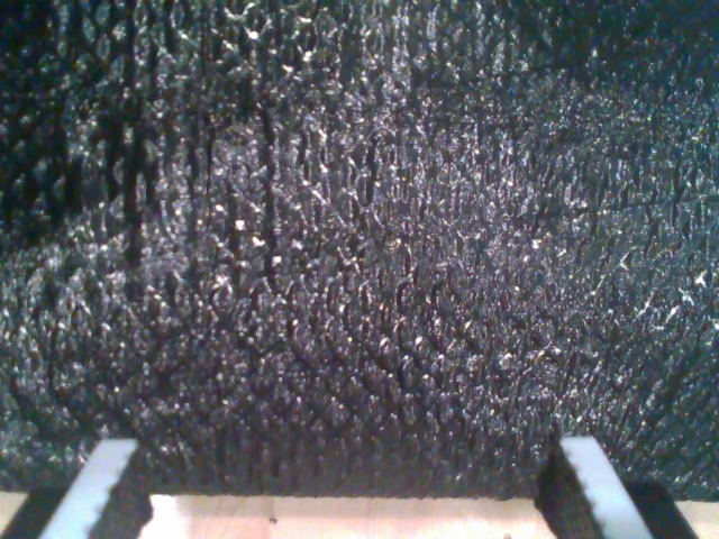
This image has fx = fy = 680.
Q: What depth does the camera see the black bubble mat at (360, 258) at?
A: approx. 0.242 m
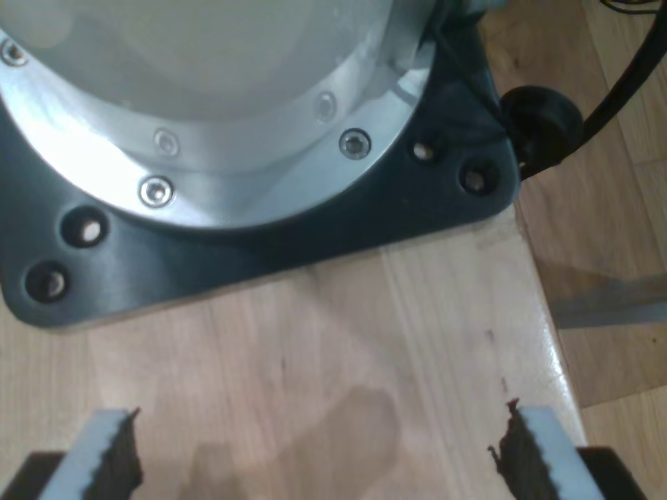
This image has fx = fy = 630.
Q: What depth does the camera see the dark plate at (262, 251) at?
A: approx. 0.162 m
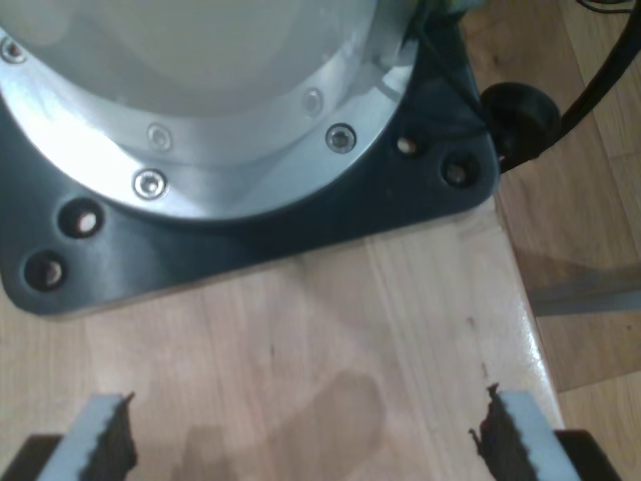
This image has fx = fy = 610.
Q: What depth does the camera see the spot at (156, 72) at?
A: approx. 0.088 m
